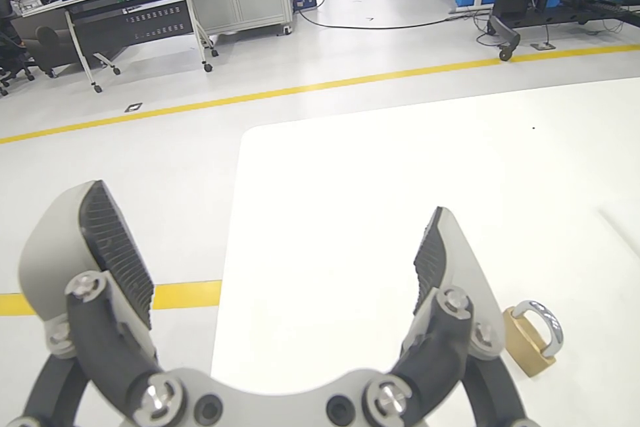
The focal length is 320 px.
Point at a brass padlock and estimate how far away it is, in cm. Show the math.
Pixel: (530, 351)
Edge pixels: (514, 307), (551, 364)
Size in pixels = sqrt((551 - 514)^2 + (364 - 307)^2) = 68 px
Real size ≈ 4.6 cm
Depth = focal length * real size / size in pixels = 320 * 4.6 / 68 = 21.6 cm
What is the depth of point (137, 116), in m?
2.27
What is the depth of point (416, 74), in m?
2.00
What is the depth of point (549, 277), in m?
0.28
